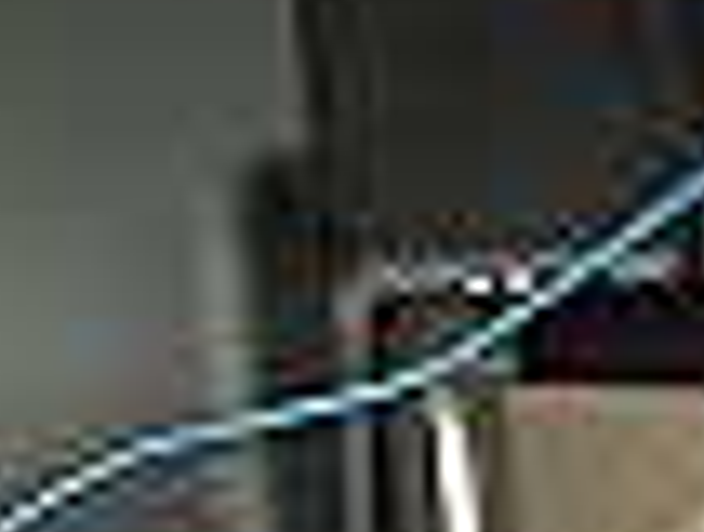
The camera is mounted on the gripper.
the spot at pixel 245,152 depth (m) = 0.427
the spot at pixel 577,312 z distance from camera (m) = 0.380
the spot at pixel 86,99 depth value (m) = 0.415
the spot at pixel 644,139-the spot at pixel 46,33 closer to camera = spot at pixel 46,33
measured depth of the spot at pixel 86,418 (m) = 0.393
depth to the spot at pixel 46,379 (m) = 0.393
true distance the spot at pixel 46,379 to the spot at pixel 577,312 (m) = 0.172
